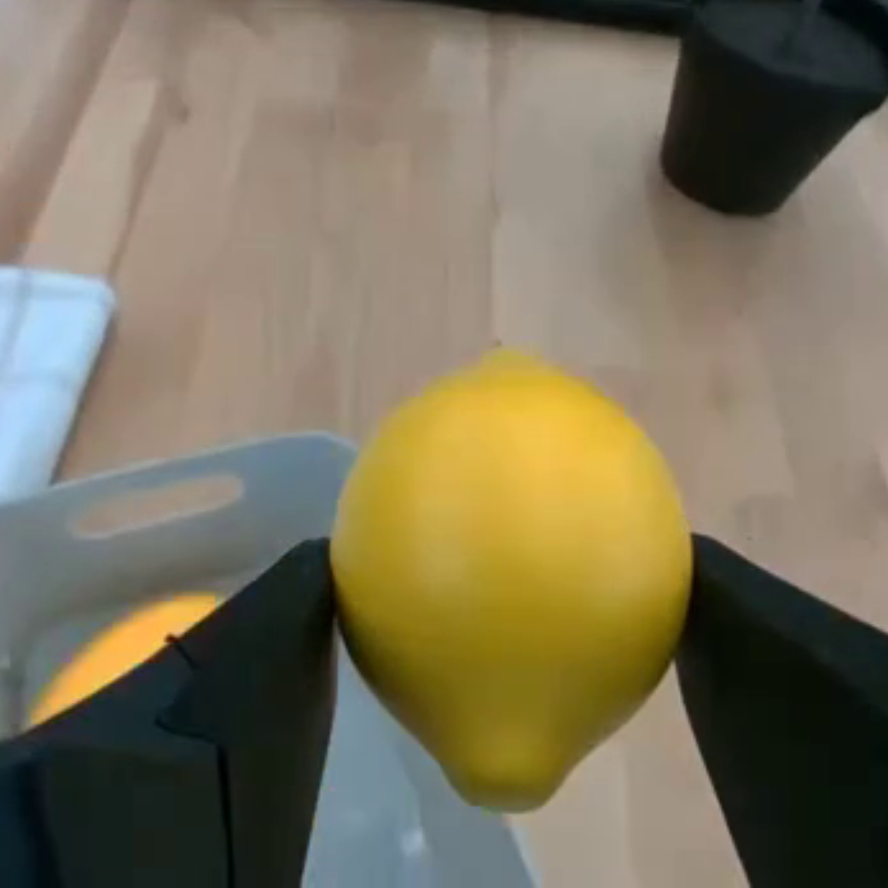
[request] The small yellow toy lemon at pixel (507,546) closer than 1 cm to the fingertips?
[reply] no
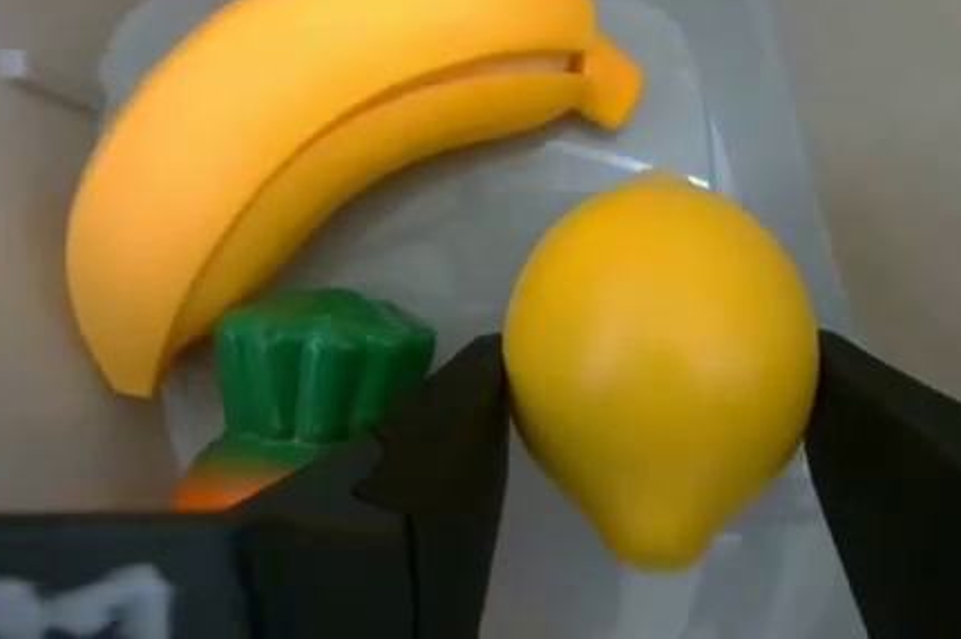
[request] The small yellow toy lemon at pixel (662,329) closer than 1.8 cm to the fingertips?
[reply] no
